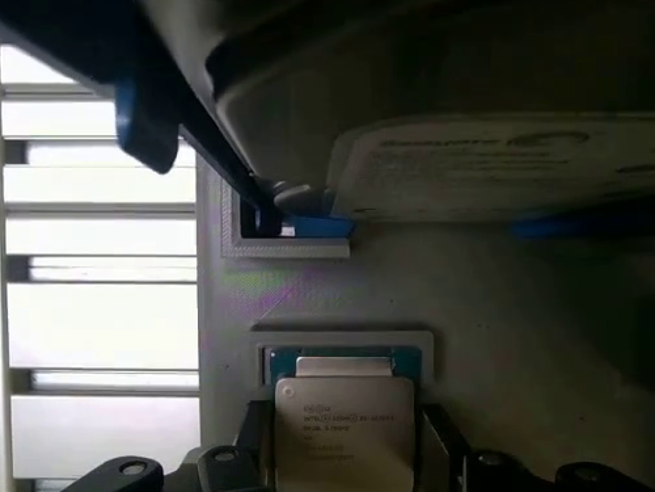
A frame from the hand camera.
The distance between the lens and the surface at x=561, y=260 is 170 mm.
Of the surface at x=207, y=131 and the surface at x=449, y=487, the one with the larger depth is the surface at x=449, y=487.
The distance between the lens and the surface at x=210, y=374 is 167 mm.
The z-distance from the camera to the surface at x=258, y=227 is 142 mm.
